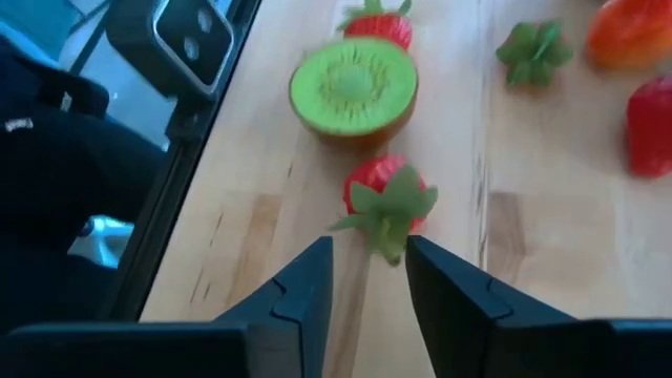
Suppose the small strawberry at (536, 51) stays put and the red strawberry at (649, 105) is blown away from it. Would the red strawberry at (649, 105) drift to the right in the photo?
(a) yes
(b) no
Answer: (a)
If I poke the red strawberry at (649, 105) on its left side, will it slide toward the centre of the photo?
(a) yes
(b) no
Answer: (b)
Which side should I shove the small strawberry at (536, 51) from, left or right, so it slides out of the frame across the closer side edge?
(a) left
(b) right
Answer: (a)
